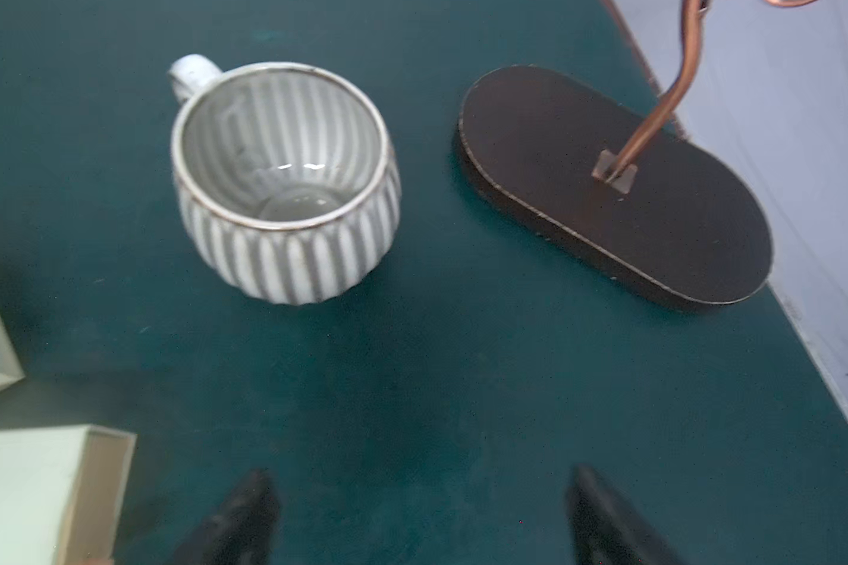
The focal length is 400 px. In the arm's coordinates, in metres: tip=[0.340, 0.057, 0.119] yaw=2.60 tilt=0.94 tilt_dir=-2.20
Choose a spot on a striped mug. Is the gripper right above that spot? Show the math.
Striped mug: at (285, 181)
Going straight down, the gripper lands at: (379, 491)
Offset right in the image ≈ -0.061 m
Offset up in the image ≈ 0.148 m
Image right, in the arm's axes = (cos(yaw), sin(yaw)) = (cos(2.60), sin(2.60)) = (-0.857, 0.516)
Image up, in the arm's axes = (-sin(yaw), cos(yaw)) = (-0.516, -0.857)
Move = offset right × image right + offset up × image up = -0.061 × (-0.857, 0.516) + 0.148 × (-0.516, -0.857) = (-0.024, -0.158) m
Goal = tip + move = (0.340, 0.057) + (-0.024, -0.158) = (0.316, -0.101) m
Length of the move = √((-0.024)² + (-0.158)²) = 0.160 m
Lined up (within 0.02 m)? 0.160 ≥ 0.02, so no
